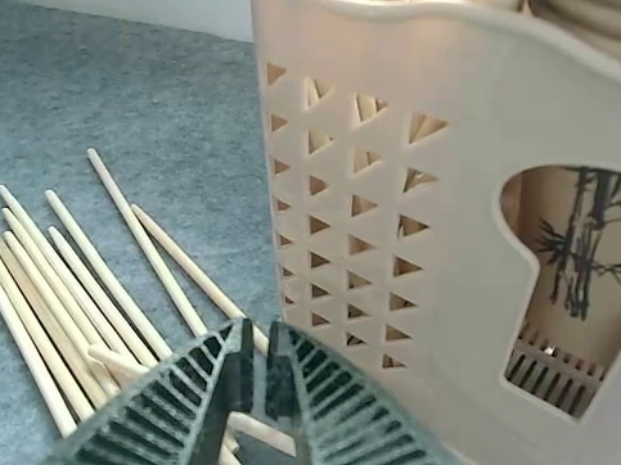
- the basket located at 404,172 z-depth: 6 inches
- 3D dist the basket located at 404,172 to the point at 487,197: 1 inch
- depth to the point at 487,197: 5 inches
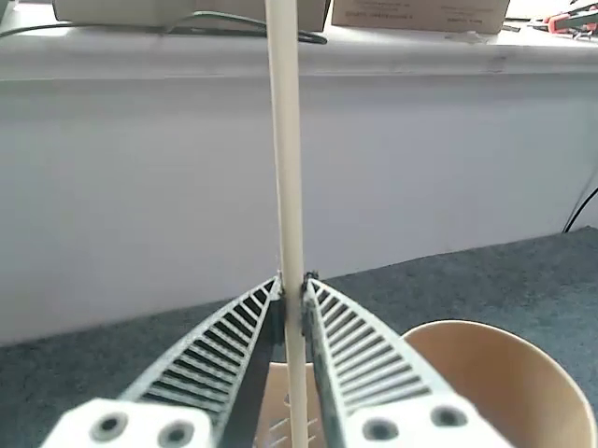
- the point at 565,189 z-depth: 23 inches
- 3D dist the point at 308,250 to the point at 2,126: 12 inches
- depth to the point at 333,259: 20 inches
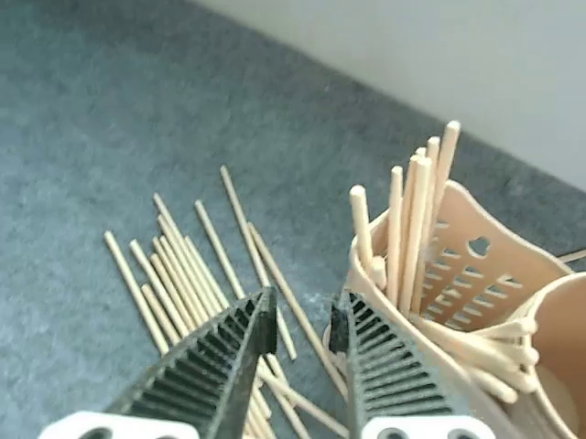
- the basket located at 476,265 z-depth: 9 inches
- 3D dist the basket located at 476,265 to the point at 474,140: 10 inches
- depth to the point at 5,290: 13 inches
